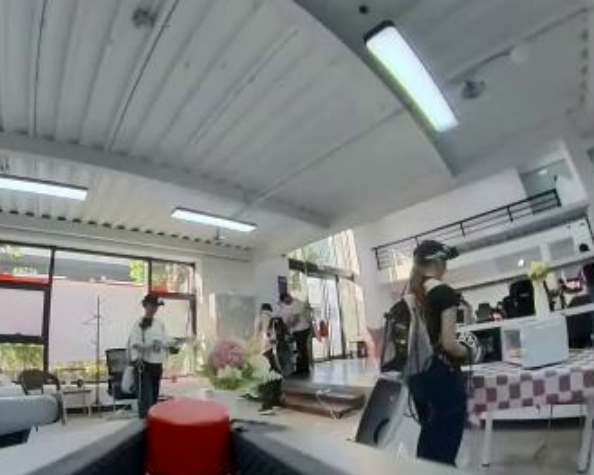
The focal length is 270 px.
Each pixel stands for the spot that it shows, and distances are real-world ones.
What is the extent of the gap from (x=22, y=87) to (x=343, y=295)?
6674 millimetres

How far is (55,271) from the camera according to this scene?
2.979 meters

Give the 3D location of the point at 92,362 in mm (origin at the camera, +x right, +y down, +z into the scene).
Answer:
(-2947, 1865, 2986)

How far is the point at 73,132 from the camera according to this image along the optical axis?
1861mm

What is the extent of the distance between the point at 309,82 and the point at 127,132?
1.624 meters

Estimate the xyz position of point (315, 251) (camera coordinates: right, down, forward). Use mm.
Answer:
(401, 312, 6273)

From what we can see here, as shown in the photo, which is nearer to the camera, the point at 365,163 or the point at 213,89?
the point at 213,89

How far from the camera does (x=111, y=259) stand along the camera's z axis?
3.730 meters

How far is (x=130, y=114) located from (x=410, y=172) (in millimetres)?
3223

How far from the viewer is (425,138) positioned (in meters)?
2.969

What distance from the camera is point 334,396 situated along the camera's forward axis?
378.4 centimetres

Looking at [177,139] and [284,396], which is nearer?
[177,139]

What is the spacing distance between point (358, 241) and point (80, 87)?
6.145 metres

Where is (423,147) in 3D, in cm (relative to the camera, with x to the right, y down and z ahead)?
(141.7, -98.7, 313.4)

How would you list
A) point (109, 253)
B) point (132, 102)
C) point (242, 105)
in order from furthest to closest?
point (109, 253) → point (242, 105) → point (132, 102)

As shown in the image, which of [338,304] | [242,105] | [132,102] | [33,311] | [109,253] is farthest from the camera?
[338,304]

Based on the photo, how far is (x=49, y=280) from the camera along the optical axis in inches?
113.45

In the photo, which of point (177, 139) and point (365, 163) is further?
point (365, 163)

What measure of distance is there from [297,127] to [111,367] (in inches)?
137.31

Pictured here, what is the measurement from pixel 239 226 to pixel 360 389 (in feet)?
9.791

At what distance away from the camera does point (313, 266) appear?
6196 millimetres

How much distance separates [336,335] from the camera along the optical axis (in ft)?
20.209

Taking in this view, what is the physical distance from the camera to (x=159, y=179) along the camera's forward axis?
2.586 m
